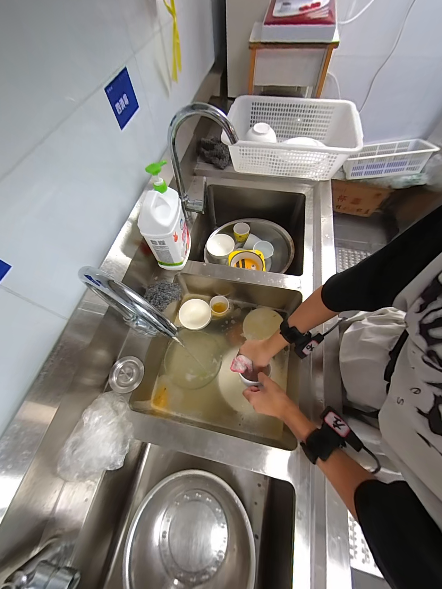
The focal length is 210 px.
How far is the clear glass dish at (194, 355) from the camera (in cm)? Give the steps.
Endpoints: (163, 359), (222, 359)
True size ≈ 19.7 cm
Size in the image = 222 - 163 = 59 px
Depth = focal length · true size / size in the image = 210 · 19.7 / 59 = 70.1 cm
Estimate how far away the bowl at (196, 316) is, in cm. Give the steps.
Endpoints: (177, 314), (211, 314)
True size ≈ 12.4 cm
Size in the image = 211 - 177 = 34 px
Depth = focal length · true size / size in the image = 210 · 12.4 / 34 = 76.6 cm
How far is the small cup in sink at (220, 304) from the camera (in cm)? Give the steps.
Endpoints: (209, 304), (229, 304)
True size ≈ 7.4 cm
Size in the image = 229 - 209 = 20 px
Depth = focal length · true size / size in the image = 210 · 7.4 / 20 = 77.7 cm
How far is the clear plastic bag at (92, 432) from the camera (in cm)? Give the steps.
Endpoints: (122, 396), (71, 481)
True size ≈ 20.8 cm
Size in the image = √((122 - 71)² + (481 - 396)²) = 99 px
Depth = focal length · true size / size in the image = 210 · 20.8 / 99 = 44.1 cm
